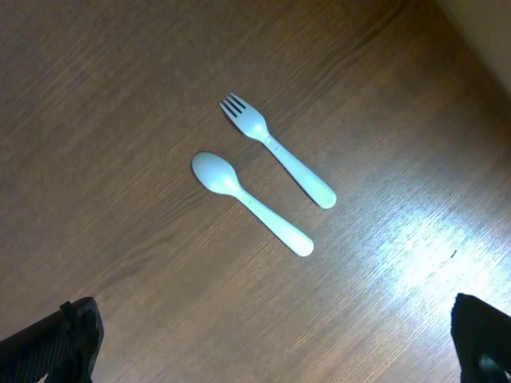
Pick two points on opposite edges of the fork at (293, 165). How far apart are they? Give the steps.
True span ~ 15.8 cm
Edges: (226, 98), (332, 204)
Span in pixels = sqrt((332 - 226)**2 + (204 - 98)**2) = 150 px
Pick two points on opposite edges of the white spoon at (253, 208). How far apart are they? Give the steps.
True span ~ 15.7 cm
Edges: (196, 155), (304, 256)
Span in pixels = sqrt((304 - 196)**2 + (256 - 155)**2) = 148 px
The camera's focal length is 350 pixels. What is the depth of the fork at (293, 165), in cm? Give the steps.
Depth = focal length * true span / span in pixels = 350 * 15.8 / 150 = 36.9 cm
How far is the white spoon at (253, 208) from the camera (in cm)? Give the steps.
Depth = focal length * true span / span in pixels = 350 * 15.7 / 148 = 37.1 cm
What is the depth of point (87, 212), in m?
0.35
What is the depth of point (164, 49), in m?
0.34
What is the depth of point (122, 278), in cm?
36.2
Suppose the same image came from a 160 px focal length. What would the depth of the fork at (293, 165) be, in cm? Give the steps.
Depth = focal length * true span / span in pixels = 160 * 15.8 / 150 = 16.9 cm
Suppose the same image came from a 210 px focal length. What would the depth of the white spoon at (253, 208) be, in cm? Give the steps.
Depth = focal length * true span / span in pixels = 210 * 15.7 / 148 = 22.3 cm
